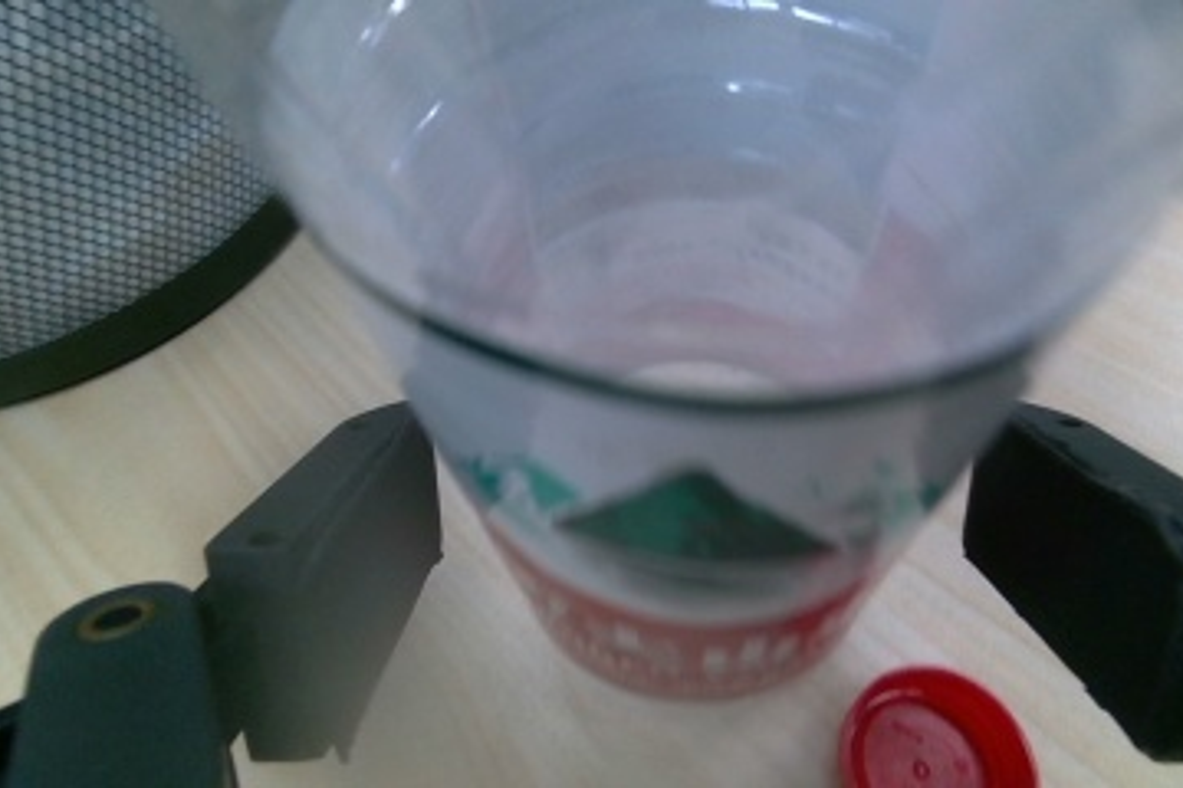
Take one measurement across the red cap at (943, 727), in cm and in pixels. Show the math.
True size ≈ 3.1 cm
Edges: (842, 727), (1017, 727)
Apparent size = 1017 - 842 = 175 px
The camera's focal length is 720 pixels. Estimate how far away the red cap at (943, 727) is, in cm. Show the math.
Distance = focal length * true size / apparent size = 720 * 3.1 / 175 = 12.8 cm
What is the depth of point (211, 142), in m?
0.189
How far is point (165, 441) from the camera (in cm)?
18.3
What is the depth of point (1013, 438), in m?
0.087
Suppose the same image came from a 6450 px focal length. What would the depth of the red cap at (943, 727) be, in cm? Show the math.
Distance = focal length * true size / apparent size = 6450 * 3.1 / 175 = 114.3 cm
